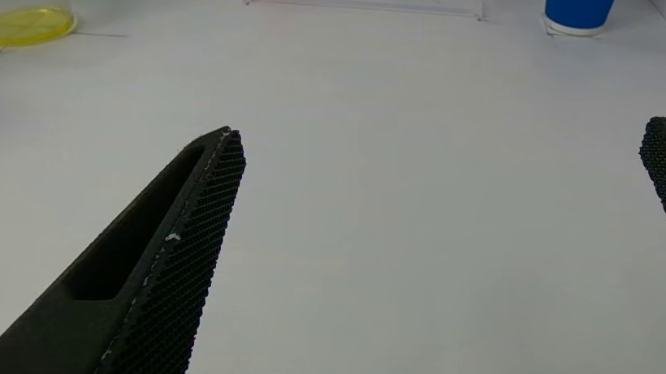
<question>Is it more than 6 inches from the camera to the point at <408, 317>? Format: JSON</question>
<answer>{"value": true}</answer>
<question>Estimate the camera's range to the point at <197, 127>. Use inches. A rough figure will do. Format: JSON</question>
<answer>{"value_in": 15}</answer>
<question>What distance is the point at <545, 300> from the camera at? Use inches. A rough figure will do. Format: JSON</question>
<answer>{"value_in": 10}</answer>
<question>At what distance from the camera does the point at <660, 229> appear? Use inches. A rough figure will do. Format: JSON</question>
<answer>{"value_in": 11}</answer>
